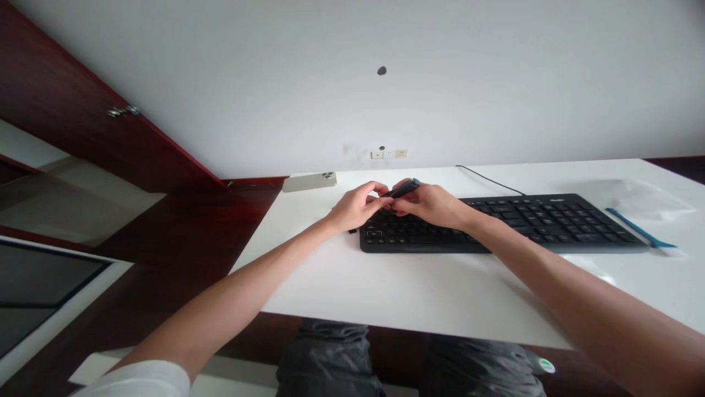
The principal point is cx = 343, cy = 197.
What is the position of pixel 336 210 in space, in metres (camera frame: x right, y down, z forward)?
(-0.012, 0.030, 0.304)

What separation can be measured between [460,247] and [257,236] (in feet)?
1.33

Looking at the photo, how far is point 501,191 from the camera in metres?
0.38

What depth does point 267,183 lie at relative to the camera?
1974mm

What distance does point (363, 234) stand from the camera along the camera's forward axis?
339mm

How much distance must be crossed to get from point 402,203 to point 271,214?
0.32 metres

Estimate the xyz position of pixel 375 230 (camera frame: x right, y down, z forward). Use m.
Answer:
(0.064, 0.087, 0.340)

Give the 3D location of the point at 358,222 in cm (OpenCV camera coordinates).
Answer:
(2.6, 5.6, 29.2)

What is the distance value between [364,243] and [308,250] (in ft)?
0.35

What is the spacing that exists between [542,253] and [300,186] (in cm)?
49.0

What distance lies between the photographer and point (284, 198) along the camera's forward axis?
47.3 centimetres

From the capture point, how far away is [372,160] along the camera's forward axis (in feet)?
4.54

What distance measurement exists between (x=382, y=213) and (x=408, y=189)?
104 mm

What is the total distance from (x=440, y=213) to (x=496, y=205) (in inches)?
7.25

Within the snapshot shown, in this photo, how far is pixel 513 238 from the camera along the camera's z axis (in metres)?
0.21

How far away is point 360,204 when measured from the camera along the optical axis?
294mm

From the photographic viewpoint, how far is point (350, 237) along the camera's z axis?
0.34 m

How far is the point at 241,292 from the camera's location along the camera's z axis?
23.8cm
